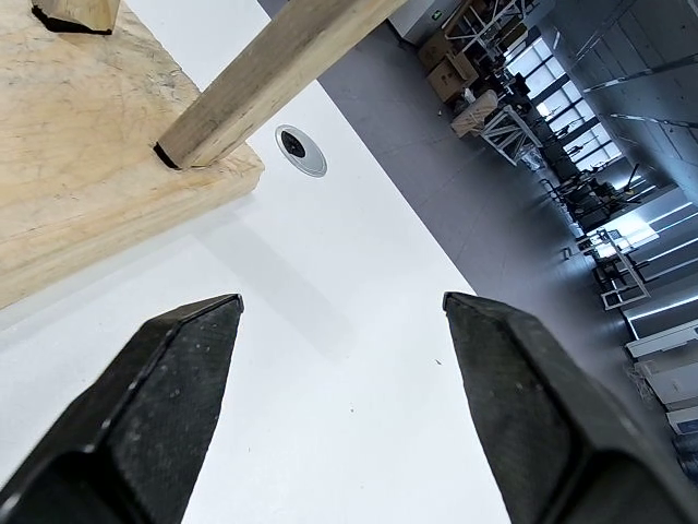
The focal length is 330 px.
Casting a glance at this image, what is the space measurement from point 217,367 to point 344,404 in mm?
141

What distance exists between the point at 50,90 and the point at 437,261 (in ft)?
1.171

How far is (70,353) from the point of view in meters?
0.134

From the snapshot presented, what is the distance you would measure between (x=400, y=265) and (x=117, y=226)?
9.70 inches

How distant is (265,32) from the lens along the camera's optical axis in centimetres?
13.7

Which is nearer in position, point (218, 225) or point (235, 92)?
point (235, 92)

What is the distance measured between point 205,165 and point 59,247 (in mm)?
89

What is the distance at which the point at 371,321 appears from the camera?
267 millimetres

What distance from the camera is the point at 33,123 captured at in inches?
5.39

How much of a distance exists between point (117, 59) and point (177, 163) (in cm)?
7.4

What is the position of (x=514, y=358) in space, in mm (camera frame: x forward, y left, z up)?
(63, -32, -14)

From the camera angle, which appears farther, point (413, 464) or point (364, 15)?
point (413, 464)

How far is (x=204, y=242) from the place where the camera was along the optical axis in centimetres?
19.9

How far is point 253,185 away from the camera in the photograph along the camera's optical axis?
9.34 inches

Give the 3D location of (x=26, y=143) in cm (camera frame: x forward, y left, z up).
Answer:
(13.2, 12.9, 5.7)

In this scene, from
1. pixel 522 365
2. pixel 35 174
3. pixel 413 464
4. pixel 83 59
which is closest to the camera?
pixel 522 365

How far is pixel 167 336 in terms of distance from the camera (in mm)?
66

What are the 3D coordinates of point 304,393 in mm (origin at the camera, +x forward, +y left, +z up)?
(197, 24, -65)

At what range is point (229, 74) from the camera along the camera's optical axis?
0.147 meters

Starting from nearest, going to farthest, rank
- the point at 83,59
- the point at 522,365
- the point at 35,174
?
the point at 522,365 < the point at 35,174 < the point at 83,59

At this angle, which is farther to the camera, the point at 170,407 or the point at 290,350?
the point at 290,350

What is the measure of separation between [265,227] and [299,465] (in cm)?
15.4

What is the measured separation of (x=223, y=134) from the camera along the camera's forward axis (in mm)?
163
